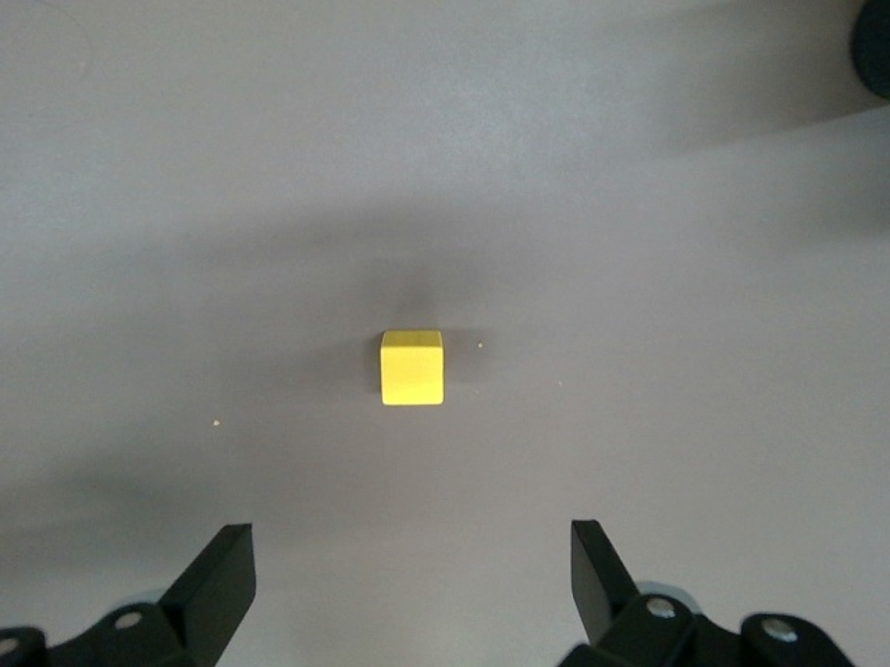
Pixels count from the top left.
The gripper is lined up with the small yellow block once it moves 0.6 inches left and 0.6 inches up.
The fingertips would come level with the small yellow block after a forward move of 10.3 inches.
